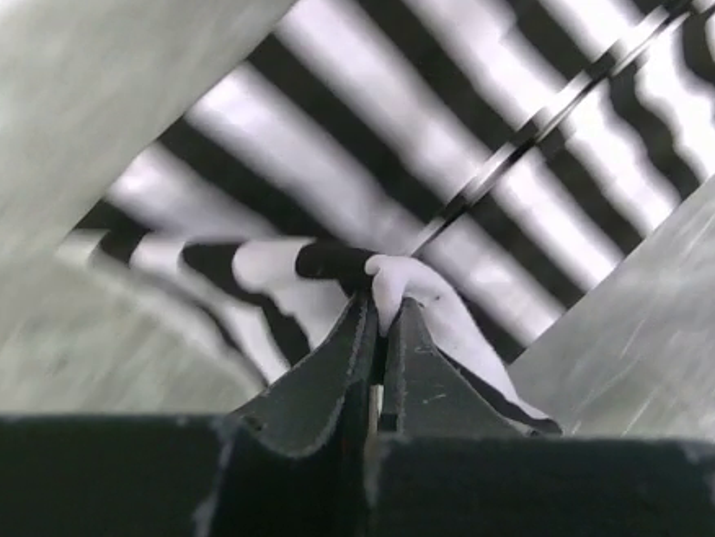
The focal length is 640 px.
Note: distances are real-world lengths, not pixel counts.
Going straight from the point at 304,434 to the point at 15,59 covers 16.6 centimetres.
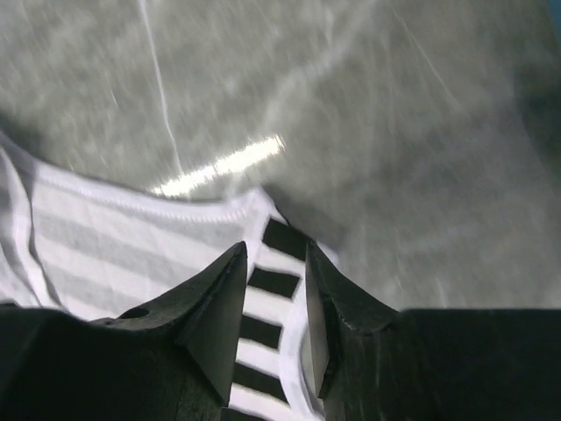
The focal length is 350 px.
Going straight from the point at 156,192 to the point at 414,191 covers 14.9 centimetres.
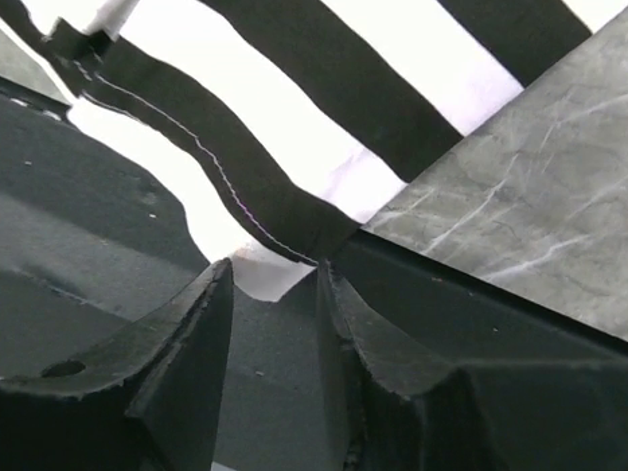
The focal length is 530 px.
Going straight from the point at 297,85 to the point at 572,190 covers 8.4 centimetres.
